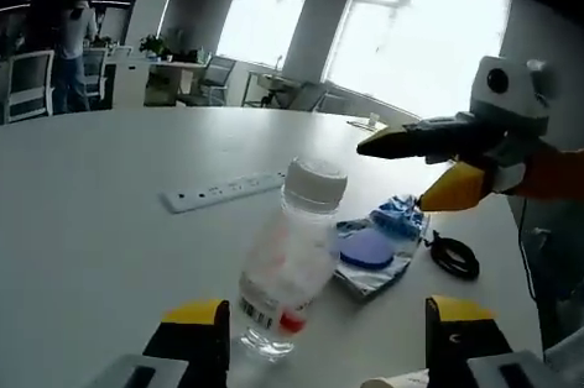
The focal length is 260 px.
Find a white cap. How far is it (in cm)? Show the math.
Pixel: (316, 183)
Opposite edges: (287, 176), (343, 192)
Size in the image = √((343 − 287)² + (192 − 176)²) = 58 px
True size ≈ 2.9 cm
Distance from the camera = focal length × true size ÷ size in the image = 260 × 2.9 ÷ 58 = 13.0 cm
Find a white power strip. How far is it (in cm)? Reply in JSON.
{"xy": [181, 202], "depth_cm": 34.7}
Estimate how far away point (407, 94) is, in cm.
242.7
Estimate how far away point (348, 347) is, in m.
0.225
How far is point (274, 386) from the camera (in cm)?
16.6
